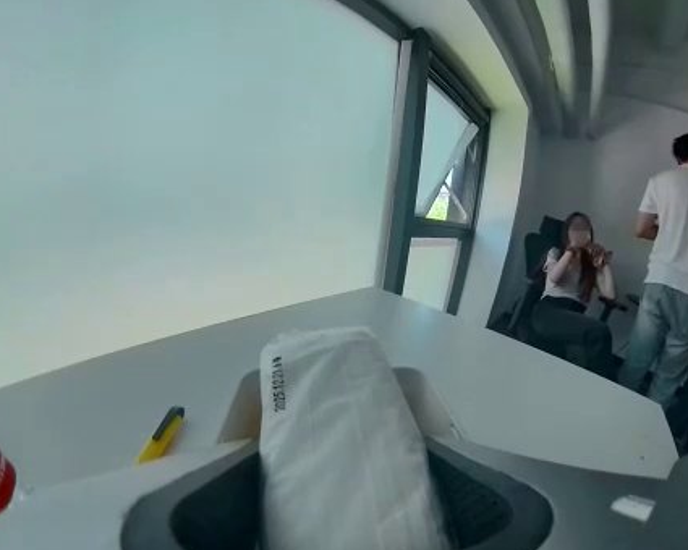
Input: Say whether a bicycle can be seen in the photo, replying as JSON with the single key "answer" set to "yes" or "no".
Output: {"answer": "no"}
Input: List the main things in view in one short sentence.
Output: In view are a white packet with printed numbers, a yellow and black tool, part of a red object, a white table, windows, a person seated in a black chair and a person standing.
Input: Looking at this photo, is the point at x=492, y=203 or the point at x=178, y=309 farther from where the picture was taken?
Output: The point at x=492, y=203.
Input: Where along the depth axis is the packet at x=342, y=453, counting from the camera?
Output: 0.059 m.
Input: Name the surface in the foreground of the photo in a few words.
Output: a white table
Input: distance camera the point at x=211, y=382
Output: 0.238 m.
Input: I'm trying to tell which is farther from the camera, the point at x=509, y=162 or the point at x=441, y=199.
Output: The point at x=441, y=199.
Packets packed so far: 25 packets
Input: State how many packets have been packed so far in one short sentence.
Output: 25 packets have been packed so far.
